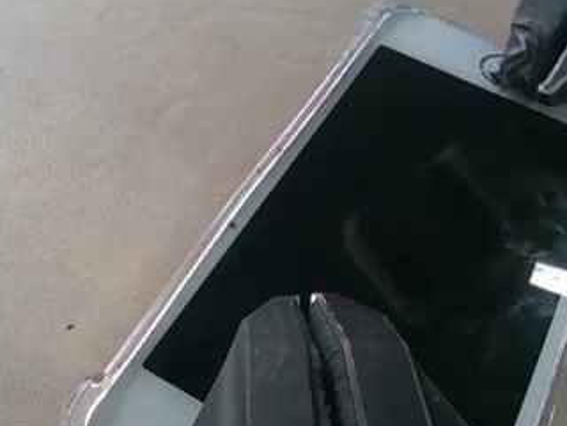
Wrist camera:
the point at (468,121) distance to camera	14.6 cm
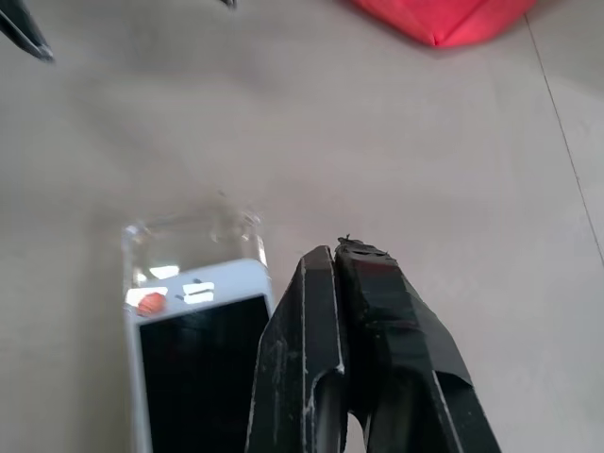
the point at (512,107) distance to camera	21.9 cm
